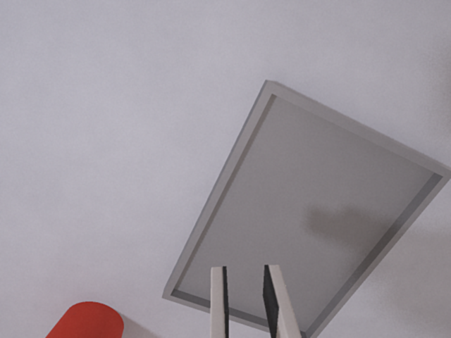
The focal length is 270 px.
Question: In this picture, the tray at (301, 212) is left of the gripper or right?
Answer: Right

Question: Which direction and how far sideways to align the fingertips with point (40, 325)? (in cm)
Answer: Left: 18.1 centimetres

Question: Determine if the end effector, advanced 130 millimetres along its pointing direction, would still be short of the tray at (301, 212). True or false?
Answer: False

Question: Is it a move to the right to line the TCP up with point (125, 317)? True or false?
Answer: False

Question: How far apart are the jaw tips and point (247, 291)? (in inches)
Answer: Roughly 5.5 inches

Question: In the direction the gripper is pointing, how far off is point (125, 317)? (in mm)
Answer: Roughly 95 millimetres

